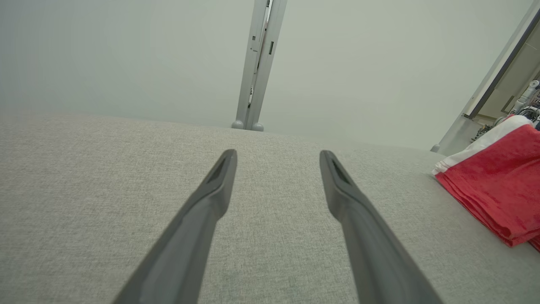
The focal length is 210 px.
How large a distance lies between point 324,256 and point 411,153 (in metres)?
0.423

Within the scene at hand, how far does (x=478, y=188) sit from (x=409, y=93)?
57.6cm

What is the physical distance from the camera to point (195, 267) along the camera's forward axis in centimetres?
6.1

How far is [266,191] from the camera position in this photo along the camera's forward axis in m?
0.241

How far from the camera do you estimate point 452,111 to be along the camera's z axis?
90.9 centimetres

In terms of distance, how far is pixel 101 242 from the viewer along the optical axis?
0.499 feet

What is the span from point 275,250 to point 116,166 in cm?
19.2

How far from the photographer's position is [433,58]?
0.735 meters

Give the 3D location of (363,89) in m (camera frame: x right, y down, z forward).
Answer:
(0.339, -0.200, 0.739)

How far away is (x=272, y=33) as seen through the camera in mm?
573

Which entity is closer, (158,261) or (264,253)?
(158,261)

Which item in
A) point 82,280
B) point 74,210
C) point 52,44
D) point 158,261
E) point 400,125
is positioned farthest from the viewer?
point 400,125

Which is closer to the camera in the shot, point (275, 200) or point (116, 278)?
point (116, 278)

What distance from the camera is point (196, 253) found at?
6.2 centimetres

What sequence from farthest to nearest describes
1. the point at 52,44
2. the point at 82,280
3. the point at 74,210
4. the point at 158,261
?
the point at 52,44, the point at 74,210, the point at 82,280, the point at 158,261

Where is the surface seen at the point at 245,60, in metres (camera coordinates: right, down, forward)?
(-0.071, -0.248, 0.597)

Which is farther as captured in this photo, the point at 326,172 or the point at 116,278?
the point at 116,278

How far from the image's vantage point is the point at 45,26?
1.483ft

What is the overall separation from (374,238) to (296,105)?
67.3cm

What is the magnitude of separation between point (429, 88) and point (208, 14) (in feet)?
2.809

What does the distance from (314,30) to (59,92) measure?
73.1 cm

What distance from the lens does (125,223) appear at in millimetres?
169

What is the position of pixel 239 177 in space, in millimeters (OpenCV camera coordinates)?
(-38, 39, 251)
